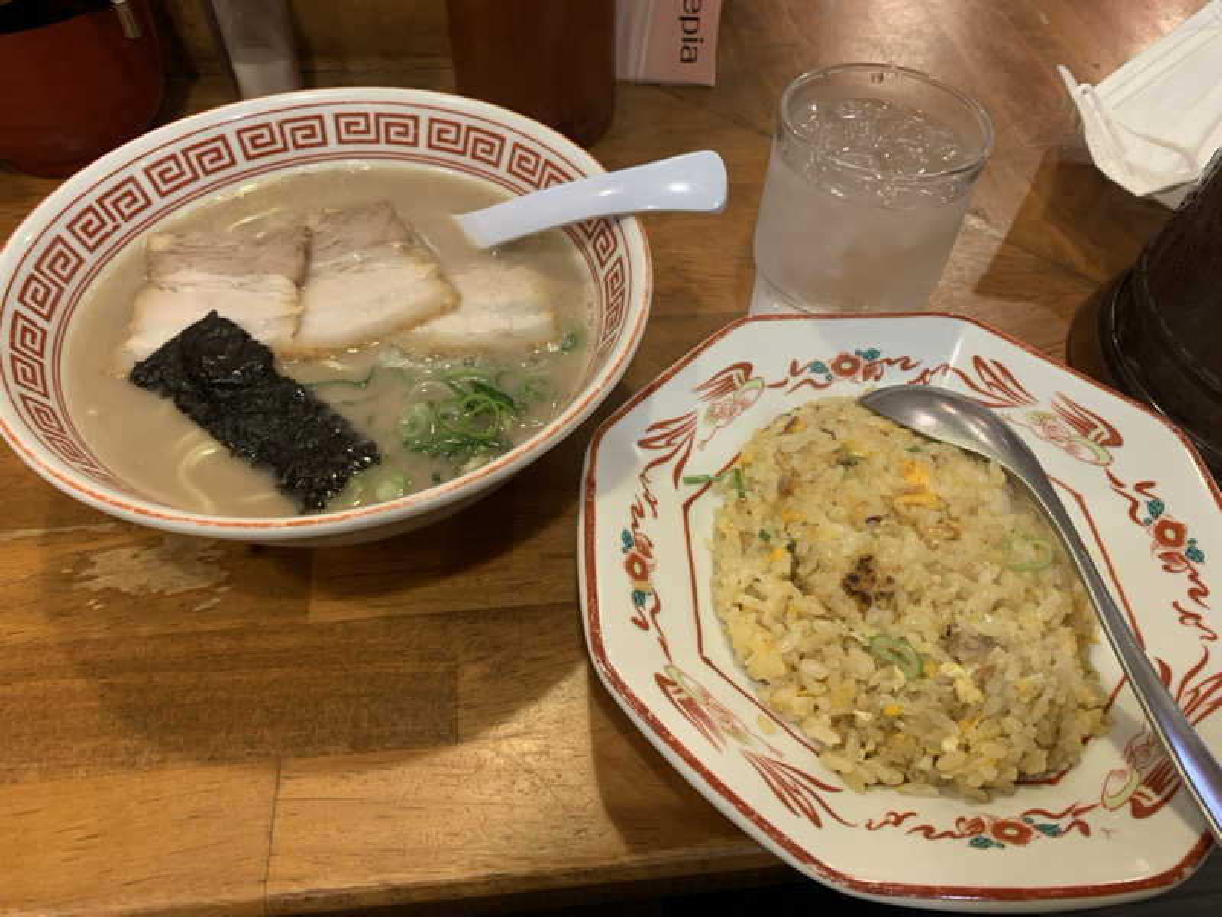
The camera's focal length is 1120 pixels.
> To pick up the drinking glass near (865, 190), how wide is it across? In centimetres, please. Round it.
Around 7 cm, I'd say.
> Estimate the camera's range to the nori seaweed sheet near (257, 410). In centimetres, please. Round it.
It's 34 cm away.
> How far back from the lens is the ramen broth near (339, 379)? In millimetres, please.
It's roughly 358 mm from the lens.
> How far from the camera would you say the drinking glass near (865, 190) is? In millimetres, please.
Roughly 379 mm from the viewpoint.
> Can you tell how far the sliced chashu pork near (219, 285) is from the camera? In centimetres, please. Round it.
I'd estimate 37 cm.
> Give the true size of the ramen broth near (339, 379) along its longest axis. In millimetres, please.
close to 166 mm
